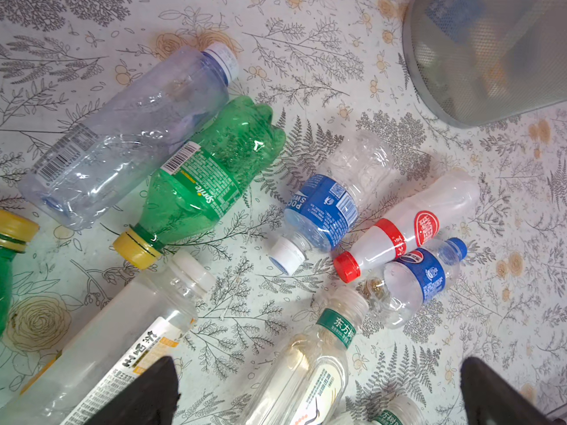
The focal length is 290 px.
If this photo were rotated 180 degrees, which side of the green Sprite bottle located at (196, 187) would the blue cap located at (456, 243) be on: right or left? left
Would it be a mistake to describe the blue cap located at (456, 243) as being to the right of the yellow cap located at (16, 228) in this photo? no
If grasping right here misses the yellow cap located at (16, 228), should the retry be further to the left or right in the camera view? left
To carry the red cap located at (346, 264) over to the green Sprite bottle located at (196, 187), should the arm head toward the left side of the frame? yes
